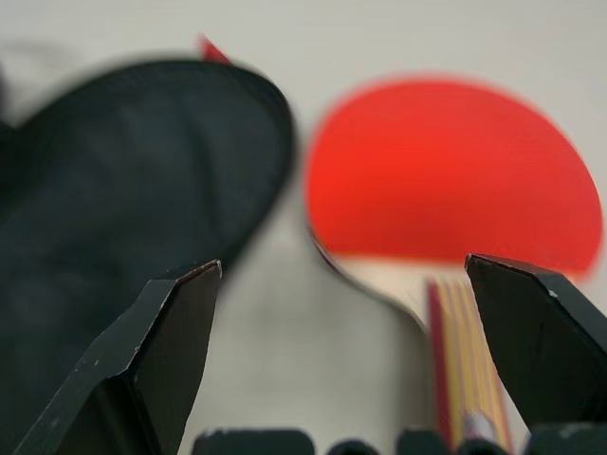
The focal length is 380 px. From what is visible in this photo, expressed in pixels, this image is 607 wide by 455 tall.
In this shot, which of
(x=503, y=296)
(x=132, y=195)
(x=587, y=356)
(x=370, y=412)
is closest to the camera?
(x=587, y=356)

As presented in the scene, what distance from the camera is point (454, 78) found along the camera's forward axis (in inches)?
9.91

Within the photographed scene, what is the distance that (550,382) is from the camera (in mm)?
70

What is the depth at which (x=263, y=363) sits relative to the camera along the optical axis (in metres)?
0.166

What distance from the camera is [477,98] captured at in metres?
0.238

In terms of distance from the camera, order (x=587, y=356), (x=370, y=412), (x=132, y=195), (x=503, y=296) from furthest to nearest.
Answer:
1. (x=132, y=195)
2. (x=370, y=412)
3. (x=503, y=296)
4. (x=587, y=356)

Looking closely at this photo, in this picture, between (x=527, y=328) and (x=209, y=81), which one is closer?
(x=527, y=328)

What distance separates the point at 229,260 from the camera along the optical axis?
195mm

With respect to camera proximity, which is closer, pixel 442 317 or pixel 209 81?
pixel 442 317

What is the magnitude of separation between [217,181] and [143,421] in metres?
0.167

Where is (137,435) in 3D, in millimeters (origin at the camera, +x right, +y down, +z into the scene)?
(-27, 34, 61)

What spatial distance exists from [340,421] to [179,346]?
0.349ft

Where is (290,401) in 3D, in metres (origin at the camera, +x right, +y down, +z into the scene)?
(-0.003, 0.074, 0.158)

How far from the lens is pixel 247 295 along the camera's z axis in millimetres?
183

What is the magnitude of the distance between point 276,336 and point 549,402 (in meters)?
0.119

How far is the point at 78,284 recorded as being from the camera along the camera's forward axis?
191mm

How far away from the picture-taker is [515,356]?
8.1 centimetres

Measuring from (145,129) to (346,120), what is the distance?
12.8cm

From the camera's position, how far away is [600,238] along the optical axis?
0.184 meters

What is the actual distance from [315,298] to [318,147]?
0.089 m

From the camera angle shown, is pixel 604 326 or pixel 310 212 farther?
pixel 310 212

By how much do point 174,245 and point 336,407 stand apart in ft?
0.372

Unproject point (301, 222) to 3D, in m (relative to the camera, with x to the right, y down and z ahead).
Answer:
(0.001, -0.003, 0.203)
